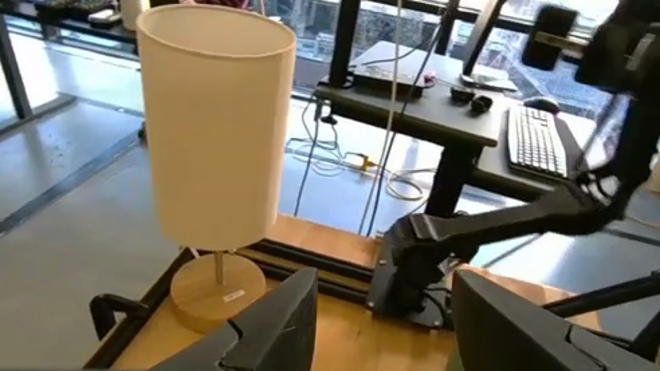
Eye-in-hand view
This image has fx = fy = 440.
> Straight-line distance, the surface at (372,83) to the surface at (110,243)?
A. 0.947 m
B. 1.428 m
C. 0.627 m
B.
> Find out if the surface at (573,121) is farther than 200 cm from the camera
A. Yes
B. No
B.
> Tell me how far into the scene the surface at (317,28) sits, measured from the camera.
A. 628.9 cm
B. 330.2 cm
B.
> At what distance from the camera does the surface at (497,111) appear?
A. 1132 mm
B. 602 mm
A.
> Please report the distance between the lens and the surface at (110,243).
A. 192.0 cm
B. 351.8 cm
A.
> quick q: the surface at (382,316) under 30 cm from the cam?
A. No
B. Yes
A.
